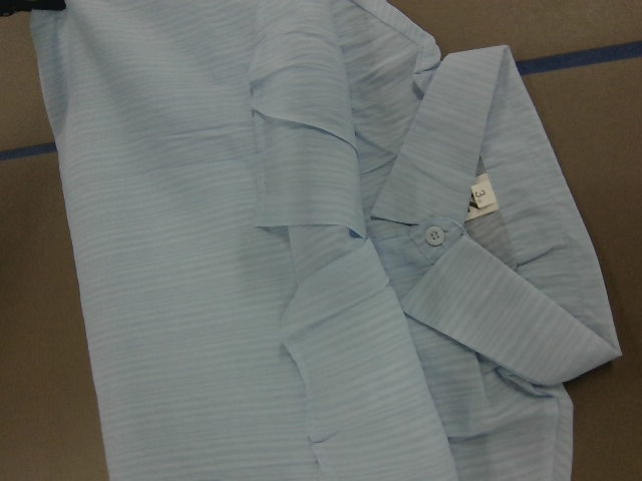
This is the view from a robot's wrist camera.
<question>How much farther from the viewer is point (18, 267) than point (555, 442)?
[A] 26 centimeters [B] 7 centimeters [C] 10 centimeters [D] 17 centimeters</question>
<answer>[D]</answer>
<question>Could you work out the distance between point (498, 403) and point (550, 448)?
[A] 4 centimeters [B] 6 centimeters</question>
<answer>[A]</answer>
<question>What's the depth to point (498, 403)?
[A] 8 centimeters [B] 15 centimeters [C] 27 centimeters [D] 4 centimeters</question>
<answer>[C]</answer>
